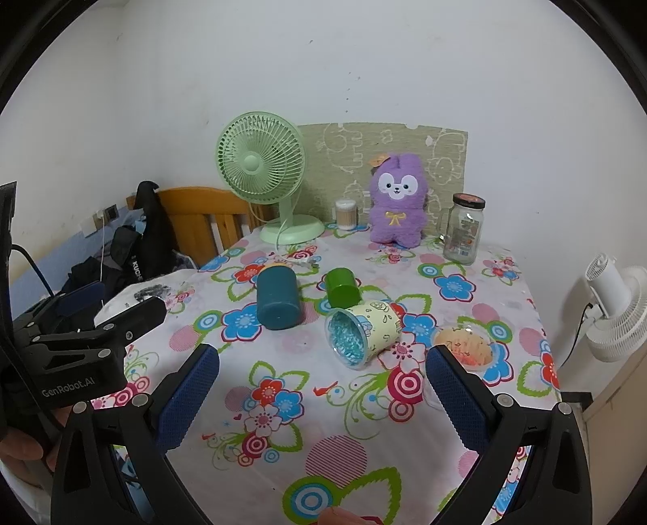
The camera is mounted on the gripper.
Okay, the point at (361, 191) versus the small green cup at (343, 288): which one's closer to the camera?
The small green cup at (343, 288).
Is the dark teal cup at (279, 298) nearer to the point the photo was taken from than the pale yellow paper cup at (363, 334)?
No.
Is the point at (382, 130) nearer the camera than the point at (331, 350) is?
No.
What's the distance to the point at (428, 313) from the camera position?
36.4cm.
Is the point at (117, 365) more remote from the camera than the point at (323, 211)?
No.
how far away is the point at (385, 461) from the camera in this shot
18.7cm.
